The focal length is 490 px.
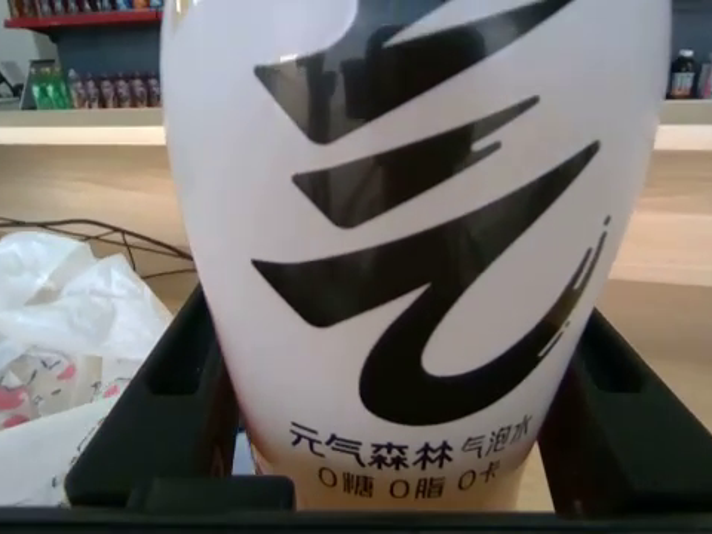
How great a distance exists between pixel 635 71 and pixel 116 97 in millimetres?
2290

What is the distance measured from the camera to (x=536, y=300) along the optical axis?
0.065 m

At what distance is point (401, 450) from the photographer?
7.5 centimetres

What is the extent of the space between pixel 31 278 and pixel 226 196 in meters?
0.349

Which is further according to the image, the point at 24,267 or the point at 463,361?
the point at 24,267

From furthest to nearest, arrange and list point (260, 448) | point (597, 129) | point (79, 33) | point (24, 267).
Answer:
point (79, 33)
point (24, 267)
point (260, 448)
point (597, 129)

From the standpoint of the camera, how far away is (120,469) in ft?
0.219

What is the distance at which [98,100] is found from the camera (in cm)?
201.9

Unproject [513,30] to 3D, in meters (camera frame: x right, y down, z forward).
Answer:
(0.016, -0.023, 0.048)

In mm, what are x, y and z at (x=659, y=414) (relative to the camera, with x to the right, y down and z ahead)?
(48, 23, 77)

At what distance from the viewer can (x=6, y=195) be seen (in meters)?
0.688

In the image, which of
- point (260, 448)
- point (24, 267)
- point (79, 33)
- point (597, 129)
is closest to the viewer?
point (597, 129)

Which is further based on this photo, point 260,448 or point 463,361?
point 260,448

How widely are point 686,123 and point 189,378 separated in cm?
40.1

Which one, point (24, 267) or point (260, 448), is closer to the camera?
point (260, 448)

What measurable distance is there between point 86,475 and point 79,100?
7.881ft

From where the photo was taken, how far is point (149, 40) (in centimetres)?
207.9

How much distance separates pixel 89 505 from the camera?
2.51 inches

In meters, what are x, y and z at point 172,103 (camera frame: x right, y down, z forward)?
(-0.023, -0.021, 0.061)

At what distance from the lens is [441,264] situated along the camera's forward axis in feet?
0.195

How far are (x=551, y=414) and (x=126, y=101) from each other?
7.382 ft

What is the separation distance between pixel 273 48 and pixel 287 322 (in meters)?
0.034

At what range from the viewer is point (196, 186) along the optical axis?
6.3 centimetres
